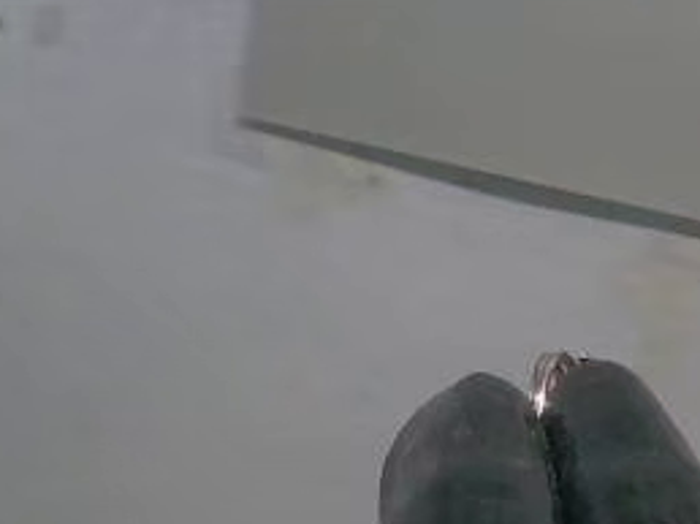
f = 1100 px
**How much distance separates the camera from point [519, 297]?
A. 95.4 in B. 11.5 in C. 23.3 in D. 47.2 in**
C

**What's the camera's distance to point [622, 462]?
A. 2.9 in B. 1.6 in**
A

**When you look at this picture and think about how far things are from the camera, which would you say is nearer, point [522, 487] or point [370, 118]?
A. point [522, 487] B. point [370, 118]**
A

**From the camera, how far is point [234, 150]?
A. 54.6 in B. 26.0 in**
B

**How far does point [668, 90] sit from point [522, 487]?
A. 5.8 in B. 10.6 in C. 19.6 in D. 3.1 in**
C

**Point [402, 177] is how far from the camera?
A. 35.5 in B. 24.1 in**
B

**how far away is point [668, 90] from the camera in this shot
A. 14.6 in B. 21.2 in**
B

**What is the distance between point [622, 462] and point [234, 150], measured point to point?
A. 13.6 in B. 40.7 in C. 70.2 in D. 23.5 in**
D

